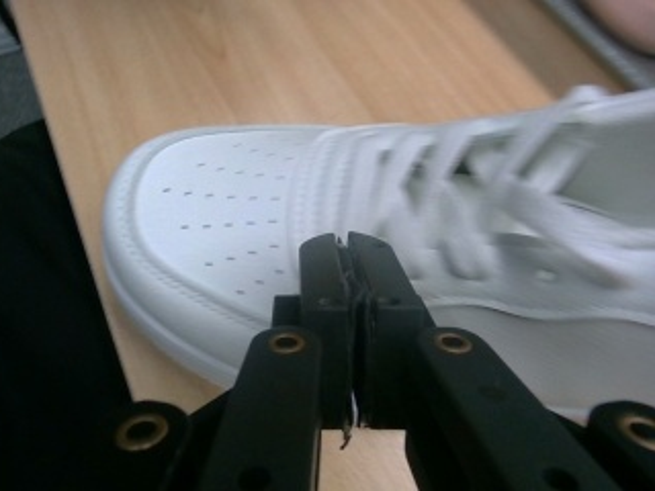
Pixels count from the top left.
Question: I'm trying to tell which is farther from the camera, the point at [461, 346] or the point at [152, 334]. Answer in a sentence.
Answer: I'd go with the point at [152, 334].

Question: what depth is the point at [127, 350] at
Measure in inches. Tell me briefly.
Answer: Around 7.0 inches.

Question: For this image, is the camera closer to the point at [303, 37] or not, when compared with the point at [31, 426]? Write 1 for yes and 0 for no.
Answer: 0

